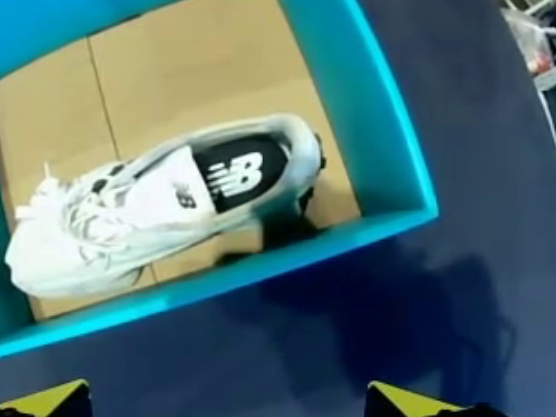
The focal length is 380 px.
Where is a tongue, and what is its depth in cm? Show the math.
Pixel: (171, 193)
Opposite edges: (150, 166), (177, 224)
Size in pixels = √((177 − 150)² + (224 − 166)²) = 64 px
True size ≈ 4.6 cm
Distance from the camera = focal length × true size ÷ size in pixels = 380 × 4.6 ÷ 64 = 27.3 cm
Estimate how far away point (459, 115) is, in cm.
35.4
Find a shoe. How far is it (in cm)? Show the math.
Pixel: (86, 234)
Opposite edges: (148, 153), (177, 252)
Size in pixels = √((177 − 148)² + (252 − 153)²) = 103 px
True size ≈ 7.5 cm
Distance from the camera = focal length × true size ÷ size in pixels = 380 × 7.5 ÷ 103 = 27.7 cm
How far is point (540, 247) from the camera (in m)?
0.356
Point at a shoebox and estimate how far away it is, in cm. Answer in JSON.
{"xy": [82, 8], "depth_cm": 30.5}
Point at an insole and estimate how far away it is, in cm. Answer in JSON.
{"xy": [243, 167], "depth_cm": 31.3}
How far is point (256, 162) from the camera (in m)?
0.310
